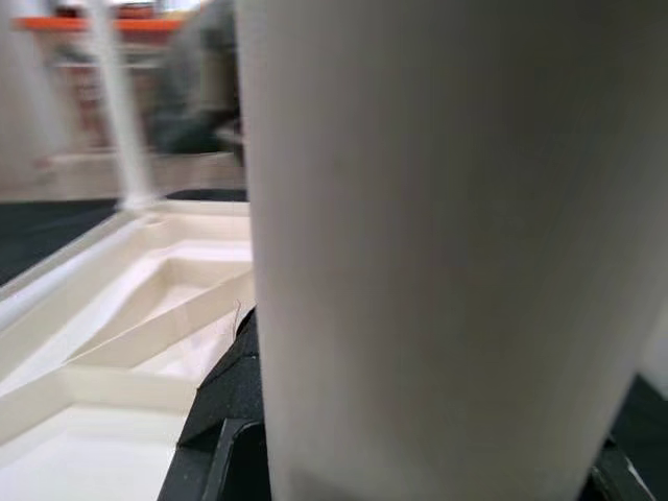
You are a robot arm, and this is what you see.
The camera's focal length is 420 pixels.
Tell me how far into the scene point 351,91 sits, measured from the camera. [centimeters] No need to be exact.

5 centimeters.

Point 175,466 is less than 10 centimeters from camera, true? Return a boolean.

true

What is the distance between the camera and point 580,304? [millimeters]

49 millimeters.

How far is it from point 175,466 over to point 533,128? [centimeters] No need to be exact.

~6 centimeters

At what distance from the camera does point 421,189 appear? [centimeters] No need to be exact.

The depth is 5 centimeters.

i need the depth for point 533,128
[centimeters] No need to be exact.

Depth: 4 centimeters.

